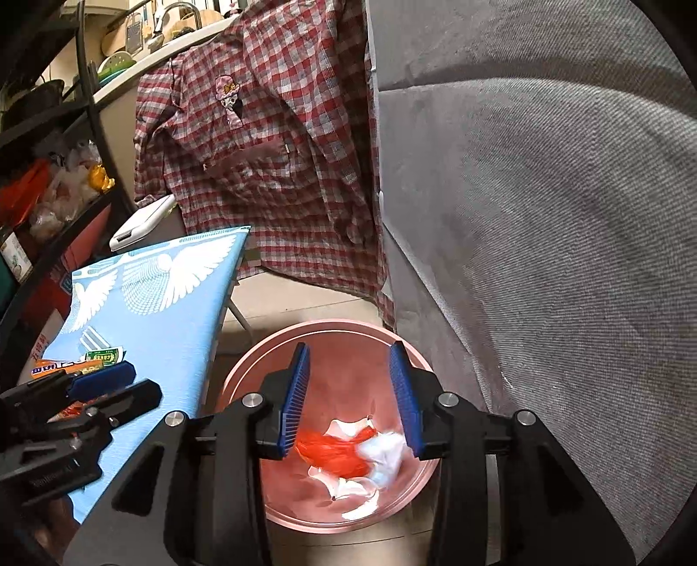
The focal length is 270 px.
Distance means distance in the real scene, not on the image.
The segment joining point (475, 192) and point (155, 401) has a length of 8.7in.
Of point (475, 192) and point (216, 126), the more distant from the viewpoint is point (216, 126).
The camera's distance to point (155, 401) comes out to 4.5in.
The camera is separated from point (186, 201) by 27.7in.
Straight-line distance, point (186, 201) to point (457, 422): 35.1in.
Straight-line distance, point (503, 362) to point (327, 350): 10.0in.
